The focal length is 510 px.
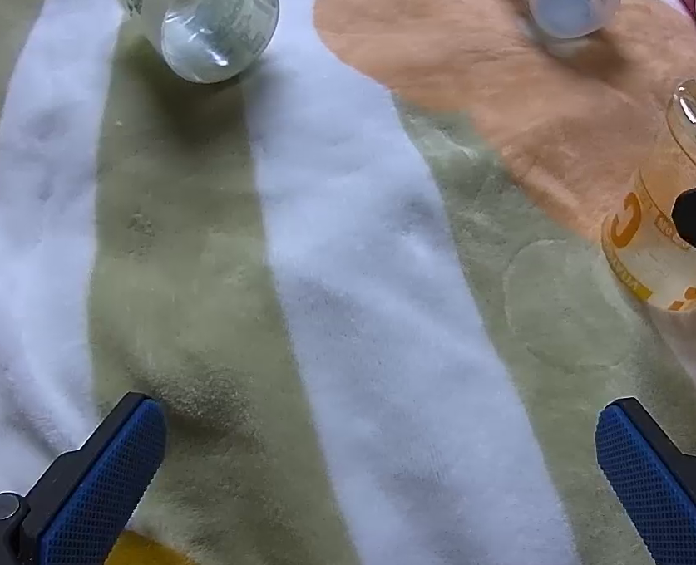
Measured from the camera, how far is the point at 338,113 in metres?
0.230

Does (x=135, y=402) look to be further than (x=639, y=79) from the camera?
No

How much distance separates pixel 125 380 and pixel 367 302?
3.55 inches

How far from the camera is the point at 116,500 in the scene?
8.8cm

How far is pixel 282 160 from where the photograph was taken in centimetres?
21.5

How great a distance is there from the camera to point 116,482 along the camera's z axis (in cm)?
9.0

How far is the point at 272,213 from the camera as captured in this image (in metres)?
0.201

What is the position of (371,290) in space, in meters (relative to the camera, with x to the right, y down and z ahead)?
(0.008, 0.003, 0.185)

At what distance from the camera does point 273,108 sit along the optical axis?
0.756 ft

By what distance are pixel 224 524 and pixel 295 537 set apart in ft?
0.074

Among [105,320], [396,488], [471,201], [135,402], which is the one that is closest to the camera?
[135,402]

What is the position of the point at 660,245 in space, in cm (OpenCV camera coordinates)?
(11.7, -1.3, 16.8)

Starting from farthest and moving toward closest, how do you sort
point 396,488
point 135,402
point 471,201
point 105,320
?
1. point 471,201
2. point 105,320
3. point 396,488
4. point 135,402

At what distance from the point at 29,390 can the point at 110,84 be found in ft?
0.539

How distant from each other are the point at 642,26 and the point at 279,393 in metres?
0.333

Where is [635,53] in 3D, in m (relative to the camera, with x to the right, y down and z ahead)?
(0.182, -0.146, 0.267)

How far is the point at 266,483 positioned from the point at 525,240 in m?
0.135

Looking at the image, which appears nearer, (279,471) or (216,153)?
(279,471)

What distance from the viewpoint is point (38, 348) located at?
16.8cm

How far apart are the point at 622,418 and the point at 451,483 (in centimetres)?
7.1

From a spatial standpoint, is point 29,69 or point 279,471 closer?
point 279,471

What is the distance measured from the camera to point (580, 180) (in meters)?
0.217

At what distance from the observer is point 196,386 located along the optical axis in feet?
0.540
